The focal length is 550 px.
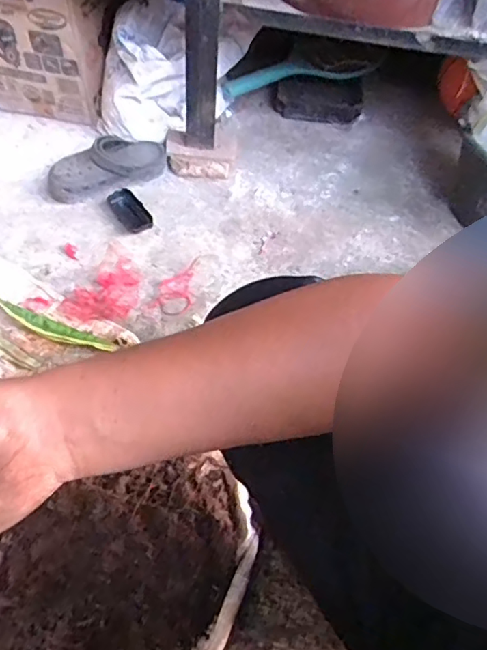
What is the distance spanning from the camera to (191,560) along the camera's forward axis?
692 mm

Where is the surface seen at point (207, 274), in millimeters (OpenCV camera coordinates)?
(-64, -90, 967)

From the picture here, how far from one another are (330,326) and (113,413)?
13.4 centimetres

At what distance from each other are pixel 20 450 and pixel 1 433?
0.014 metres

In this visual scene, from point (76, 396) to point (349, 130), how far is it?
1.041 m

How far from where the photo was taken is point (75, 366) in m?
0.311

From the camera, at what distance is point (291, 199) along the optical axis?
3.530 feet

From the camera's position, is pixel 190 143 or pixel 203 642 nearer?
pixel 203 642

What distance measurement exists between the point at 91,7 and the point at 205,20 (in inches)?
11.65

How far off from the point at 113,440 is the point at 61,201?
0.832 metres

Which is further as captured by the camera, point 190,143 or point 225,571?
point 190,143

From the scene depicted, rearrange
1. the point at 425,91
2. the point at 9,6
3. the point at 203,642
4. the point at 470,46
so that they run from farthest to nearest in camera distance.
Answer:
1. the point at 425,91
2. the point at 9,6
3. the point at 470,46
4. the point at 203,642

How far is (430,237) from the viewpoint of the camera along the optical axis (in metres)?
1.043

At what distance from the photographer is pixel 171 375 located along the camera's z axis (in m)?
0.318

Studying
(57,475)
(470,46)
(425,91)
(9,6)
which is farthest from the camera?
(425,91)

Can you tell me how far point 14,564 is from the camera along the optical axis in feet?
2.180

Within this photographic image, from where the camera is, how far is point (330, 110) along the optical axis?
3.871 feet

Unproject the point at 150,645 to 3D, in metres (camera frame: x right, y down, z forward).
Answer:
(-0.108, 0.373, 0.659)

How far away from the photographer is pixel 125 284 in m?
0.942

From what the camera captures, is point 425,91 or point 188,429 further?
point 425,91

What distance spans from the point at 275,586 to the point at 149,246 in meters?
0.591

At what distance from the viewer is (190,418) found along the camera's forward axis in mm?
320

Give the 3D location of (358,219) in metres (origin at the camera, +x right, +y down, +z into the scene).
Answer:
(0.224, -0.207, 1.058)
